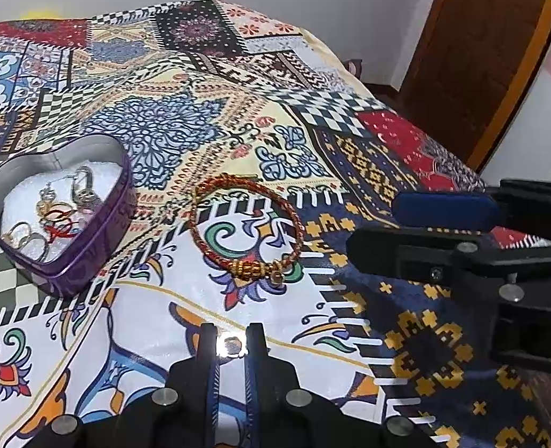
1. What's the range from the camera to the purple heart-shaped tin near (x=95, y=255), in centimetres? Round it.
Approx. 15 centimetres
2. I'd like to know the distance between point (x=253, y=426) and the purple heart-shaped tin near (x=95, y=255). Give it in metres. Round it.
Approx. 0.13 metres
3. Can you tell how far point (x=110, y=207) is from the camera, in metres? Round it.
Approx. 0.16 metres
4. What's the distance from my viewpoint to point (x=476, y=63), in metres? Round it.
Approx. 1.40 metres
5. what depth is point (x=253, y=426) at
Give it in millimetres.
Approx. 72 millimetres
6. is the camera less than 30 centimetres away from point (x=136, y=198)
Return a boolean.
True
